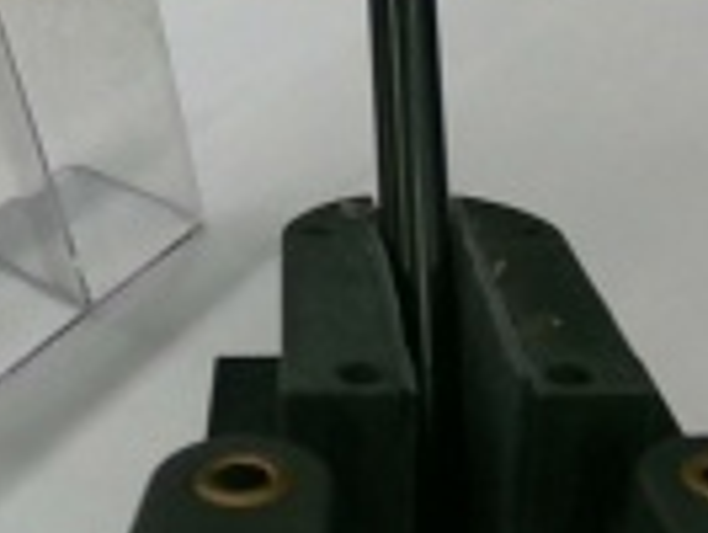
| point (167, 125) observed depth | 27.5 cm |
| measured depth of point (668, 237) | 27.6 cm |
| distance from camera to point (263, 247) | 29.1 cm |
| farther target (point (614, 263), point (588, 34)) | point (588, 34) |
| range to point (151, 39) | 26.1 cm |
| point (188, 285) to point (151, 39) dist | 6.0 cm |
